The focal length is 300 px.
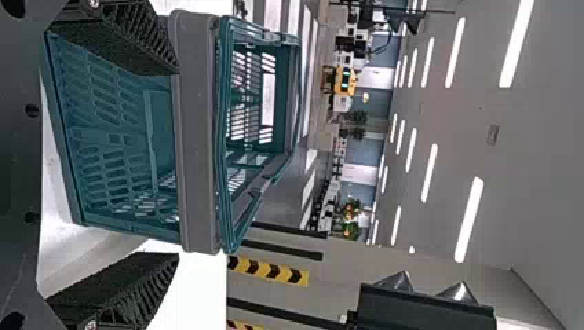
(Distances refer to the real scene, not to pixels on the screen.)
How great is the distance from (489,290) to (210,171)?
307.7 centimetres

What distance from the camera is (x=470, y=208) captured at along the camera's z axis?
3.923m

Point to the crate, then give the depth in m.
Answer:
(197, 131), 0.226 m

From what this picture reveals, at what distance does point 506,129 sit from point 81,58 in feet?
13.424

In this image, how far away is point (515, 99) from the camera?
128.12 inches

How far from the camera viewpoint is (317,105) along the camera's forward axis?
7.020 m

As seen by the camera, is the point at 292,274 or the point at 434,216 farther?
the point at 434,216

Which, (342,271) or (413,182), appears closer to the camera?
(342,271)

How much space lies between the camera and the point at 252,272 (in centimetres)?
254.7

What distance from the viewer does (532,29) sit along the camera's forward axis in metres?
3.133

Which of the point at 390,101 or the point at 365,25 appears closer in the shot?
the point at 365,25

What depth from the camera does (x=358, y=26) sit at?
342.91 inches

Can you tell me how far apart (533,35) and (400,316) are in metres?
3.272

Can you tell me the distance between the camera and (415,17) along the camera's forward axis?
18.139 feet

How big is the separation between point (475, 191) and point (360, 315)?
2.986 metres

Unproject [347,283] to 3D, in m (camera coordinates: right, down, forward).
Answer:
(0.466, 1.011, 2.497)

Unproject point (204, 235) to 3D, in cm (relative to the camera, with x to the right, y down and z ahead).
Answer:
(-7.4, 6.2, 25.4)

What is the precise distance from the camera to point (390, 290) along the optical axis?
1695mm
